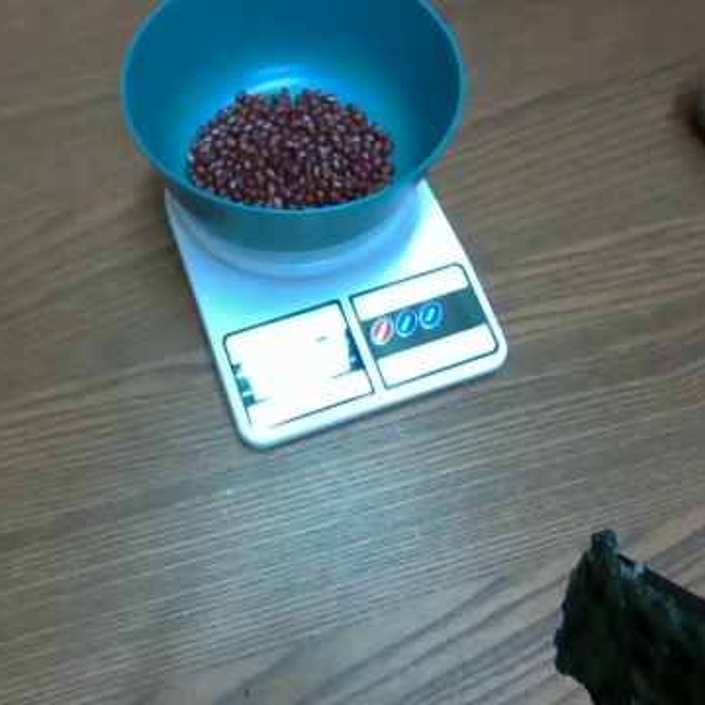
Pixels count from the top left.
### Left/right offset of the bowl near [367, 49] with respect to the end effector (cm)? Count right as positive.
5.2

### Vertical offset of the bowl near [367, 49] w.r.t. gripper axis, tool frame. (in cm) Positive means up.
6.9

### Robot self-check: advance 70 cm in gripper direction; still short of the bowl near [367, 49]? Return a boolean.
false

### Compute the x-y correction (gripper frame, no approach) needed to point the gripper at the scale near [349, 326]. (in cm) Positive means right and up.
4.0, -6.6

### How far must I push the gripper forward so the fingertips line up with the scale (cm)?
24.6

